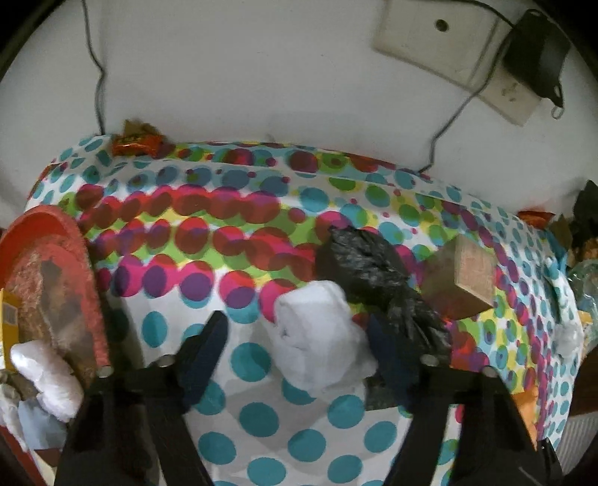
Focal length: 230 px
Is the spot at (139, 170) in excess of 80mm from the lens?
Yes
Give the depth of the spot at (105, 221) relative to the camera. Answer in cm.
15.3
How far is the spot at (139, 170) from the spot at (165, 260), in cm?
11.5
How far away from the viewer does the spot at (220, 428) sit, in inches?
4.1
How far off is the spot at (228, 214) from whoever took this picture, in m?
0.169
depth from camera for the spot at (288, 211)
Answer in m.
0.176
